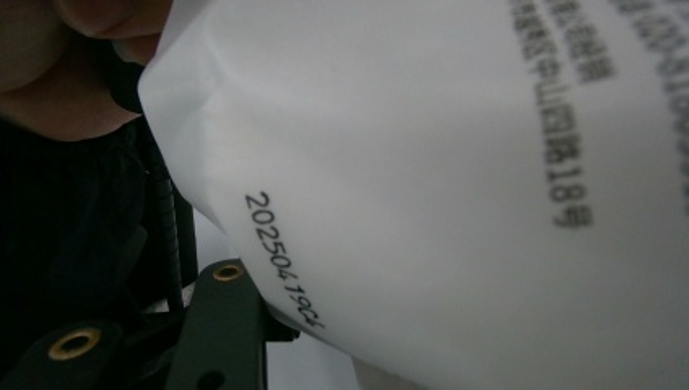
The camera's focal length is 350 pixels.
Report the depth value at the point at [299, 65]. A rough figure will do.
5 centimetres
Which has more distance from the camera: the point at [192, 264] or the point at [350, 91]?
The point at [192, 264]
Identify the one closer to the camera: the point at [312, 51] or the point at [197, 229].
The point at [312, 51]
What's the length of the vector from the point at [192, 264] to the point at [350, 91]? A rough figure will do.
32 centimetres
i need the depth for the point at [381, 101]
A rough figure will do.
5 centimetres
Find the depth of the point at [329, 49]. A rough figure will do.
5 centimetres
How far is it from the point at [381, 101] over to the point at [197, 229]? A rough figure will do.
35 centimetres
